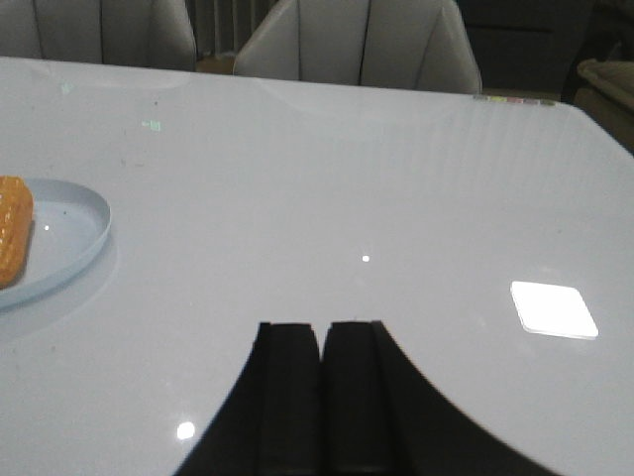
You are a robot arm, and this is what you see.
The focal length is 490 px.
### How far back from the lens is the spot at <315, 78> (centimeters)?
Approximately 102.0 centimeters.

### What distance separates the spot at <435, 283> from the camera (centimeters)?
The spot at <435, 283> sits about 39.8 centimeters away.

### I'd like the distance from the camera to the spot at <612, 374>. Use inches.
The depth is 12.8 inches.

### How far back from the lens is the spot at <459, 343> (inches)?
Close to 13.5 inches.

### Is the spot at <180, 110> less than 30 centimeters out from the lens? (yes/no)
no

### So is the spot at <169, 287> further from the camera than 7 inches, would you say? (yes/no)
yes

